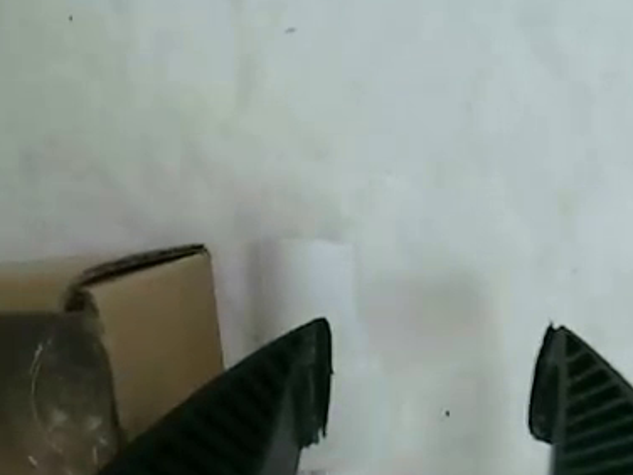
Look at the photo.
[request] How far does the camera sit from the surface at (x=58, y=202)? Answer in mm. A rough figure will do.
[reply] ~163 millimetres.
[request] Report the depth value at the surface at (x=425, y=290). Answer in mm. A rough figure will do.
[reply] ~153 millimetres.
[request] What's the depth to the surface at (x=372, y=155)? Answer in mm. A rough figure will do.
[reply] ~153 millimetres.
